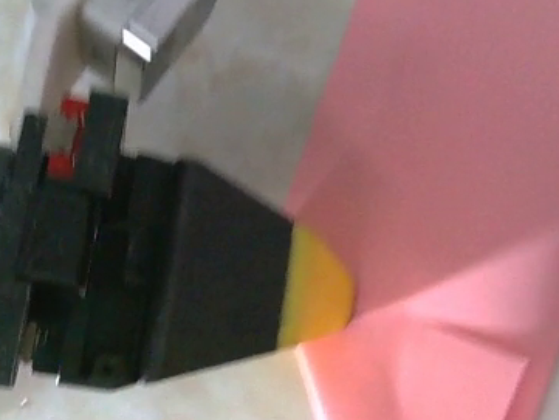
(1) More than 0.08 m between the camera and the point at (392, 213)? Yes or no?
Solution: Yes
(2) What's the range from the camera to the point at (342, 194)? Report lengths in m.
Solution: 0.203 m
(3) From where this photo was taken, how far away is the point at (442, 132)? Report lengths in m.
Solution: 0.190 m
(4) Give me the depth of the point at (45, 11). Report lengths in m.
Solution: 0.161 m
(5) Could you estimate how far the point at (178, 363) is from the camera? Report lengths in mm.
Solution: 150 mm
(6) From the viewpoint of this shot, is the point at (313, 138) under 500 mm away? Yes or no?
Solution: Yes
